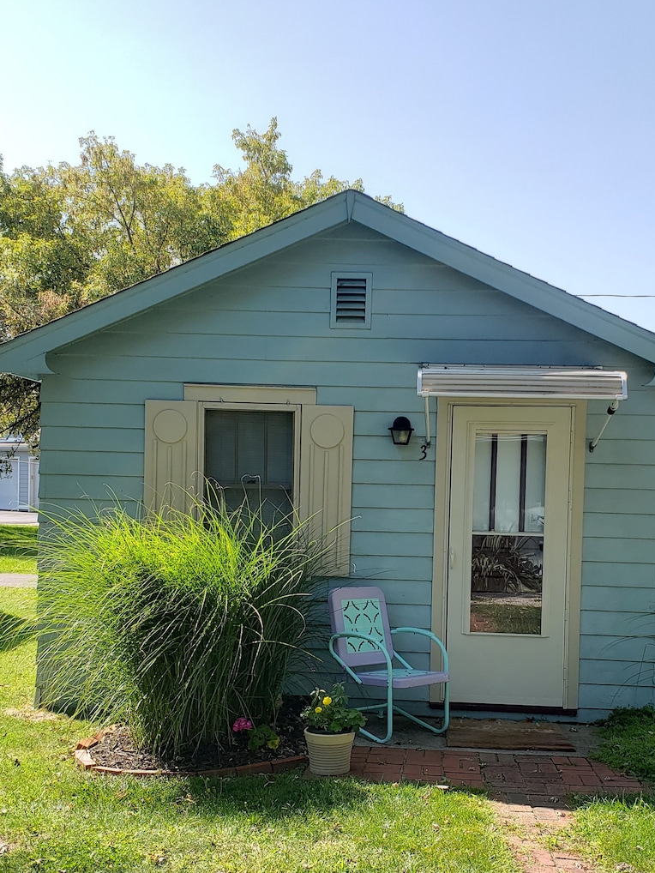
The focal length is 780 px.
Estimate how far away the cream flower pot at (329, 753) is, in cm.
419.9
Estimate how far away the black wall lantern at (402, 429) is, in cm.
539.8
